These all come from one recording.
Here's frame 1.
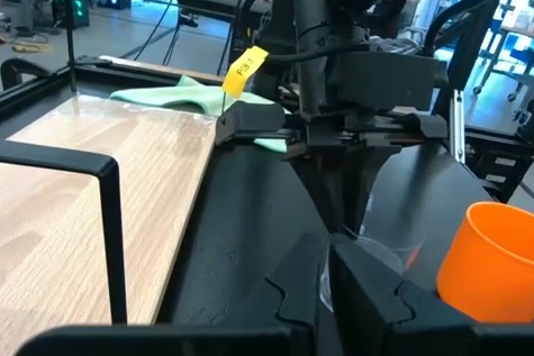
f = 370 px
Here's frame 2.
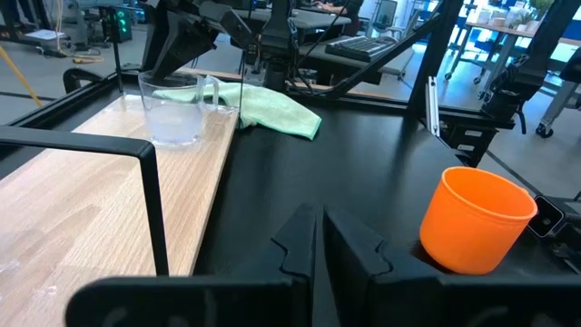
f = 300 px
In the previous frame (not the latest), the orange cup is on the right.
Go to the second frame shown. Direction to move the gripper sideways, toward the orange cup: right.
